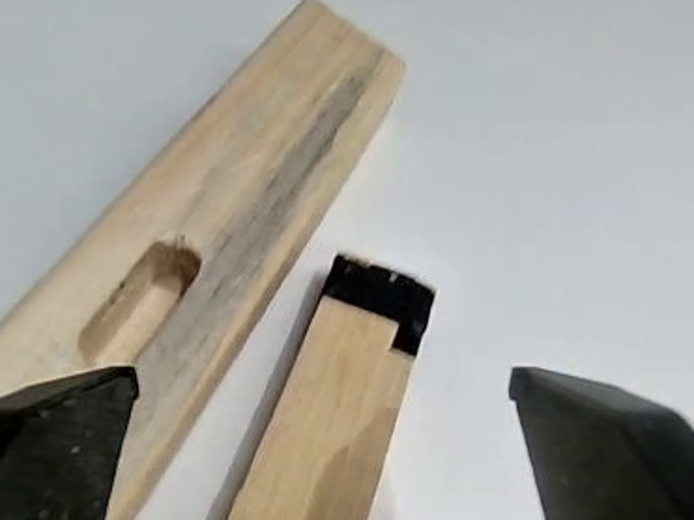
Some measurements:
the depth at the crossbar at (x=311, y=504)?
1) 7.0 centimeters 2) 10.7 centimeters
2
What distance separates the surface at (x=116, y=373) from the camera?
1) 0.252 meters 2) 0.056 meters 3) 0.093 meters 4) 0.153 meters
3
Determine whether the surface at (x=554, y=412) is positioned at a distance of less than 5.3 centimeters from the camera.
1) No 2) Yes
1
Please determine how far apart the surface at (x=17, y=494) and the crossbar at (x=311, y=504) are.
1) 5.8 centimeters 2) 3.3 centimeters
1
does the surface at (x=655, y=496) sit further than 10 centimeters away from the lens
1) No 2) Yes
1
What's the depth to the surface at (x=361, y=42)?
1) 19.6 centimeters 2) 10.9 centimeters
1
